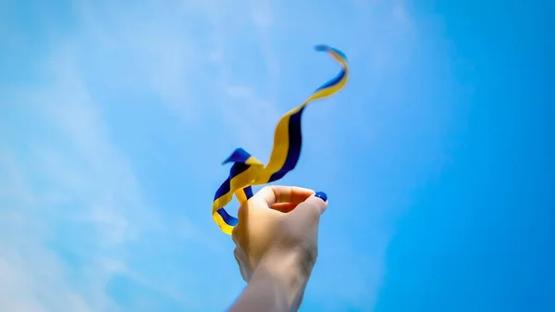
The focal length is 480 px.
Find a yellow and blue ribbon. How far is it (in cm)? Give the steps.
Pixel: (278, 156)
Opposite edges: (215, 222), (345, 57)
Size in the image = √((345 - 215)² + (222 - 57)²) = 210 px
Real size ≈ 24.0 cm
Distance from the camera = focal length · real size / size in the image = 480 · 24.0 / 210 = 54.9 cm
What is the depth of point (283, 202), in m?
0.65
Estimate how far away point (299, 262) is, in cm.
48.3
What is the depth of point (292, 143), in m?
0.54
